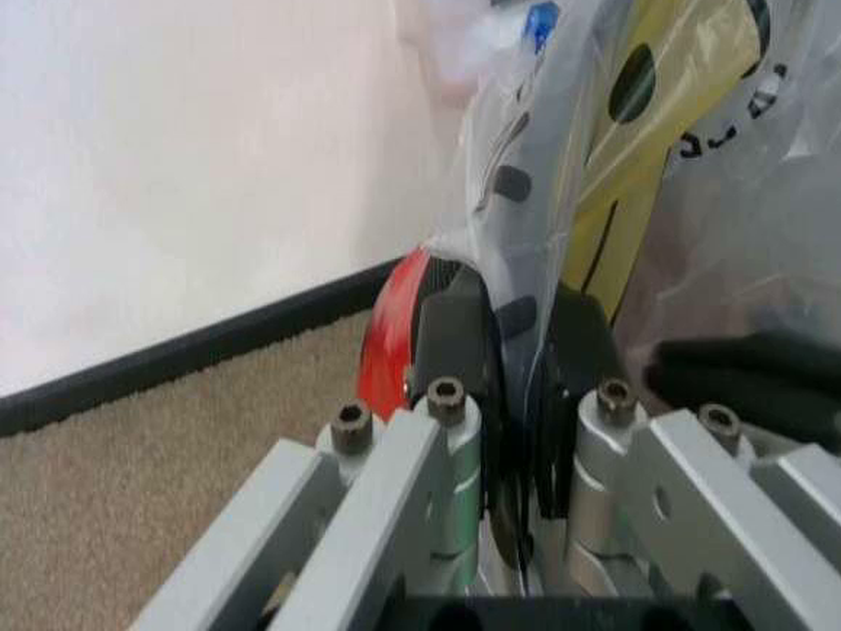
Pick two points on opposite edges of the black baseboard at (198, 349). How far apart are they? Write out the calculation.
True span ≈ 3.9 cm
Edge pixels: (192, 332), (204, 366)
Span in pixels = √((204 - 192)² + (366 - 332)²) = 36 px
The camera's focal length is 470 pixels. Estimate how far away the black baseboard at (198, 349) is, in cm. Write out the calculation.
Distance from the camera = focal length · true span / span in pixels = 470 · 3.9 / 36 = 50.9 cm
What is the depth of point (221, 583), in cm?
6.0
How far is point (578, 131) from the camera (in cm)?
11.0
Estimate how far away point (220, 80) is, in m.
0.33
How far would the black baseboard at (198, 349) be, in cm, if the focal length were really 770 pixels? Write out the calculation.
Distance from the camera = focal length · true span / span in pixels = 770 · 3.9 / 36 = 83.4 cm
